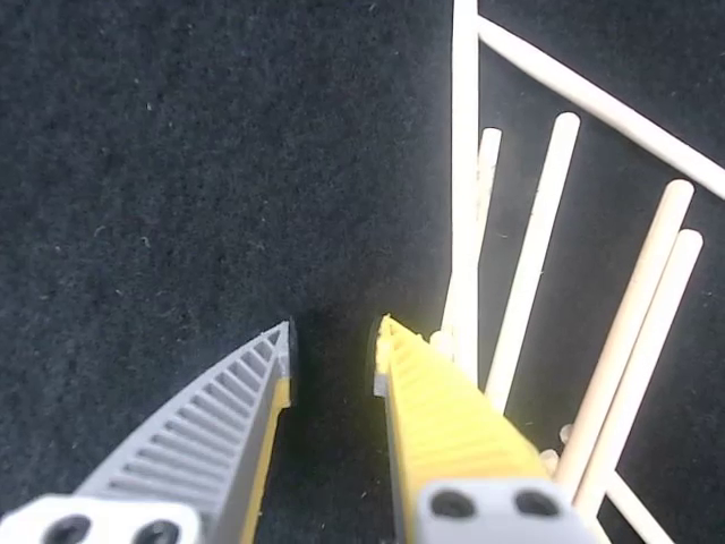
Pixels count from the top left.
> Tell me which of the spot at pixel column 41, row 64 and the spot at pixel column 551, row 507 sits nearer to the lens.
The spot at pixel column 551, row 507 sits closer.
> How far does the spot at pixel column 551, row 507 sit from the spot at pixel column 41, row 64?
135 millimetres or so.
> What's the camera's distance to the spot at pixel column 129, row 428?
120 millimetres from the camera.
> How far is the spot at pixel column 48, row 103 from me, looking through this camera?
Somewhere near 118 millimetres.
> At what distance from the camera does the spot at pixel column 230, row 36 appear?
Close to 122 millimetres.
> how far apart the spot at pixel column 31, row 423 and the spot at pixel column 230, row 36
I'd say 101 millimetres.
> how far away is the spot at pixel column 31, row 423 from the camera in this shot
That's 118 millimetres.
